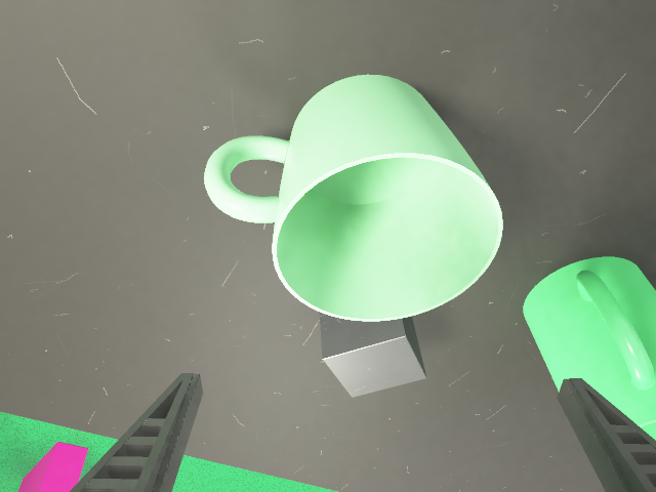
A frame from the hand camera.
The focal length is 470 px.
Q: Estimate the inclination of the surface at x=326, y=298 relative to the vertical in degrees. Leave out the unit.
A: 3
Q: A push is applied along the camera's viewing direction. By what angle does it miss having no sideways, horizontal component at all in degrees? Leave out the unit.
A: 44
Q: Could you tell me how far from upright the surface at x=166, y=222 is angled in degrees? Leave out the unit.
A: 90
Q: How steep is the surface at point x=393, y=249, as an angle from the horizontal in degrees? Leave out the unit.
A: 84
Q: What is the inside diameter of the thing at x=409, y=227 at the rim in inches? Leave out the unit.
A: 3.2
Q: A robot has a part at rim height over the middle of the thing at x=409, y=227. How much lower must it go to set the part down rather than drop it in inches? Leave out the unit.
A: 2.8
